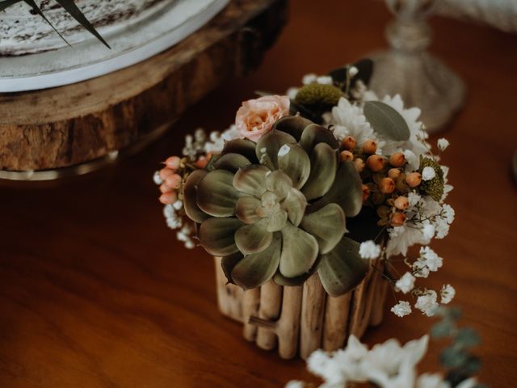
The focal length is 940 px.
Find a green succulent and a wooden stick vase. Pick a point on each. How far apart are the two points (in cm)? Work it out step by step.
Green succulent: pixel (280, 208), depth ≈ 53.5 cm
Wooden stick vase: pixel (303, 312), depth ≈ 58.4 cm
Offset across the image ≈ 6.7 cm
Depth offset = 58.4 - 53.5 = 4.9 cm
Total distance = √(offset across the image² + depth offset²) = √(6.7² + 4.9²) = 8.3 cm
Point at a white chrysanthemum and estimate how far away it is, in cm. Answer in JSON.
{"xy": [410, 124], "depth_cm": 59.9}
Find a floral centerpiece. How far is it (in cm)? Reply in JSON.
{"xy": [317, 193], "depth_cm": 53.9}
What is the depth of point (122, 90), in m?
0.626
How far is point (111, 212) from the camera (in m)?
0.739
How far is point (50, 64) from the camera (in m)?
0.619
